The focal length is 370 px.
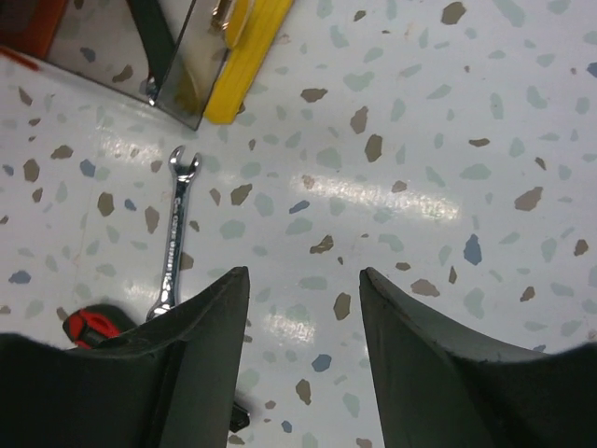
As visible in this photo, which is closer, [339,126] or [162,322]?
[162,322]

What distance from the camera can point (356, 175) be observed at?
0.893 ft

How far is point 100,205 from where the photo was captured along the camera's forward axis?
0.958 feet

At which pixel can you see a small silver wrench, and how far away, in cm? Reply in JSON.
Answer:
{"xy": [175, 234], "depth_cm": 28.4}

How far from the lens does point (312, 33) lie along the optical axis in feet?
0.900

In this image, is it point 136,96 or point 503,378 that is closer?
point 503,378

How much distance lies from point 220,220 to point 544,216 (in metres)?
0.237

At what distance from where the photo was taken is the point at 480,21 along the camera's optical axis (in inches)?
10.33

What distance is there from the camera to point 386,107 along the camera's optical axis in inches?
10.61

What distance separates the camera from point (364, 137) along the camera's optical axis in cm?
27.1

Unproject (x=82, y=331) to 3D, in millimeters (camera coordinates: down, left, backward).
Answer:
(77, 170, -276)

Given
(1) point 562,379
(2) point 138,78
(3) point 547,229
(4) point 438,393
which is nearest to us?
(1) point 562,379

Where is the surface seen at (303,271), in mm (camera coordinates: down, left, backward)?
(31, 2, -276)

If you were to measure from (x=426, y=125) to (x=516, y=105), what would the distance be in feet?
0.212

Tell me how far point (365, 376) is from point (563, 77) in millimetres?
259

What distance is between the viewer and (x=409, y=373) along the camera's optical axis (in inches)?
3.10

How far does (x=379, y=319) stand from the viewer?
109 millimetres

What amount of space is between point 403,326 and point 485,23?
269 mm
